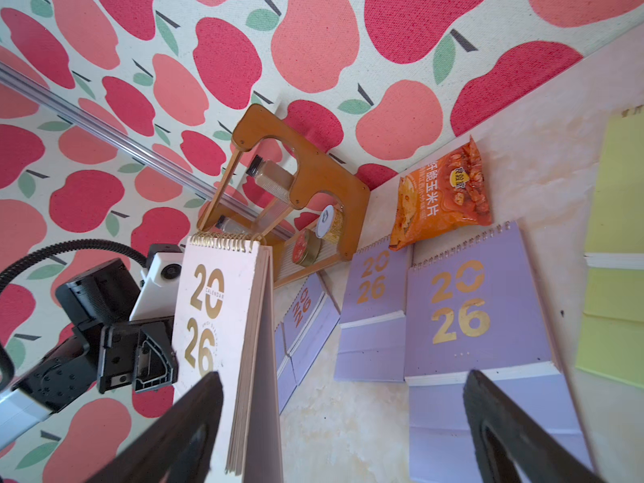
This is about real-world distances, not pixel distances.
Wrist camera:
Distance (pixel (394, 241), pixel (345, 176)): 25.4 centimetres
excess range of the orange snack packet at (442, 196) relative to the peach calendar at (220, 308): 13.9 centimetres
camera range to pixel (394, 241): 41.0 centimetres
